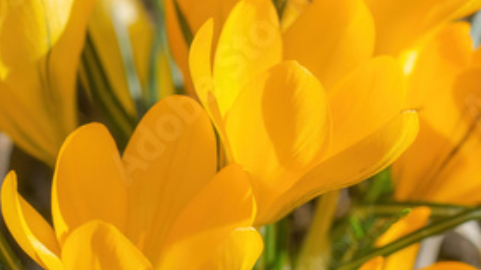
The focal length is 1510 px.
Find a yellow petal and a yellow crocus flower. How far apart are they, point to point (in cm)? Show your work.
Yellow petal: pixel (42, 38), depth ~ 25.4 cm
Yellow crocus flower: pixel (143, 222), depth ~ 24.2 cm
Offset across the image ~ 3.5 cm
Depth offset = 25.4 - 24.2 = 1.2 cm
Total distance = sqrt(offset across the image**2 + depth offset**2) = sqrt(3.5**2 + 1.2**2) = 3.7 cm
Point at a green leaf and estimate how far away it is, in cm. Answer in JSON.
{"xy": [433, 231], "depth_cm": 25.9}
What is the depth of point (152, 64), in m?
0.307
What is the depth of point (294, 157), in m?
0.237
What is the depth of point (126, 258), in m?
0.229
